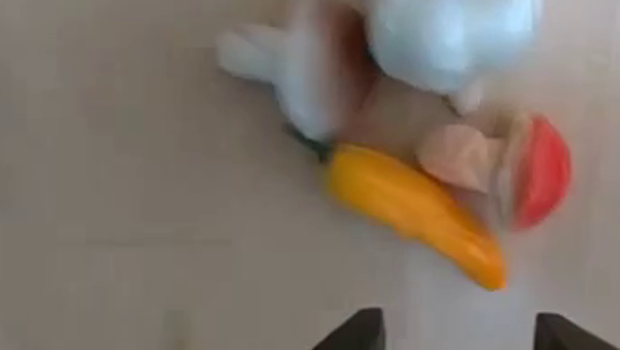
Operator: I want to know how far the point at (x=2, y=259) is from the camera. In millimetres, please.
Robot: approximately 160 millimetres
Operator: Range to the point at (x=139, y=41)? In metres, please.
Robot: approximately 0.142 metres
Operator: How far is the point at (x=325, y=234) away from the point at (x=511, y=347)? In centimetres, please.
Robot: approximately 5.9 centimetres
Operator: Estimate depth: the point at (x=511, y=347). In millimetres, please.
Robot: approximately 149 millimetres
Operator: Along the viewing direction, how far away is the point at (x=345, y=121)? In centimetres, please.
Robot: approximately 12.7 centimetres
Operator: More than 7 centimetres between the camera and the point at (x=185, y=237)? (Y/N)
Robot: Y
